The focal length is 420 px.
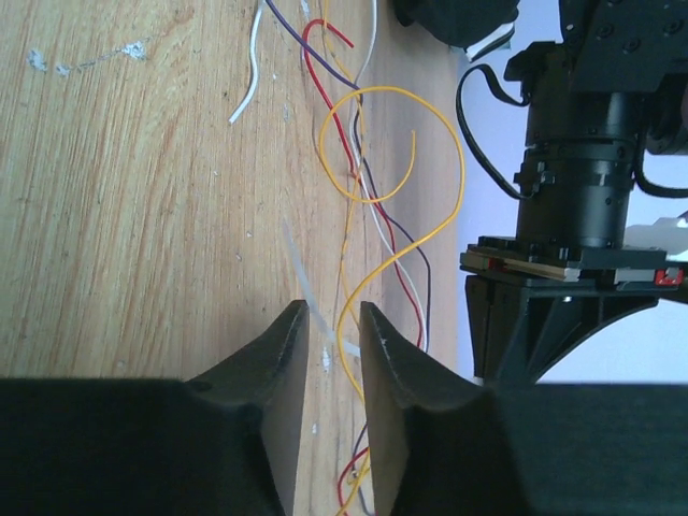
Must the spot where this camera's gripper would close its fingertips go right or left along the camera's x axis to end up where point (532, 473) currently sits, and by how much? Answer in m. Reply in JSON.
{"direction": "right", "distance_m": 0.019}

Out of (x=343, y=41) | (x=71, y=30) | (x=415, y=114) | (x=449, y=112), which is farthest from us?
(x=449, y=112)

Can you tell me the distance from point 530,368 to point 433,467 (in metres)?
0.237

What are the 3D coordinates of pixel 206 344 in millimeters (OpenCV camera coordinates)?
(-49, 30, 148)

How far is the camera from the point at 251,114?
173 millimetres

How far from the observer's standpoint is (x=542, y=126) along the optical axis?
0.778ft

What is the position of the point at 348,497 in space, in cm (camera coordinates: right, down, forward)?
(0.1, 14.6, 25.9)

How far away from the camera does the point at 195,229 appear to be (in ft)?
0.469

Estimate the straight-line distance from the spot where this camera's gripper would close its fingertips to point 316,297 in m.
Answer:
0.076

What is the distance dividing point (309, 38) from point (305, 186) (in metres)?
0.078

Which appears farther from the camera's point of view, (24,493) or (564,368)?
(564,368)

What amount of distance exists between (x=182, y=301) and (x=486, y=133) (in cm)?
66.8

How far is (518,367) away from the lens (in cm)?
24.3

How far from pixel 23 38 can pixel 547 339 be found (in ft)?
0.853

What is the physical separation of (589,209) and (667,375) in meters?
0.483

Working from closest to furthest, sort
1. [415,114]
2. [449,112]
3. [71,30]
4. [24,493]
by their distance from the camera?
[24,493], [71,30], [415,114], [449,112]

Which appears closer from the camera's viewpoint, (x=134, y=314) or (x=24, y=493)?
(x=24, y=493)

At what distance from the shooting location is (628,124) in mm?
220

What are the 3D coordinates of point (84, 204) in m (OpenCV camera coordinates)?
(-0.067, -0.014, 0.107)

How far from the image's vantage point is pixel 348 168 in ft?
0.869

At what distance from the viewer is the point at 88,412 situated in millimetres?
32

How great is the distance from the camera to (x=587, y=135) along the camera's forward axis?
22.1 centimetres

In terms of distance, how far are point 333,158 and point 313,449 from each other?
6.30 inches

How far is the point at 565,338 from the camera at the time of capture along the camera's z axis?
24.9cm

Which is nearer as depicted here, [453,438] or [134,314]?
[453,438]

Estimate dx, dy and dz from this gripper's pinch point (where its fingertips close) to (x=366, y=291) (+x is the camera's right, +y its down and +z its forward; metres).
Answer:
(0.019, 0.004, 0.142)

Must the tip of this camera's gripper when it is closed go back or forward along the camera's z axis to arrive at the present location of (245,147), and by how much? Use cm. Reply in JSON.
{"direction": "forward", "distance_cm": 2.1}
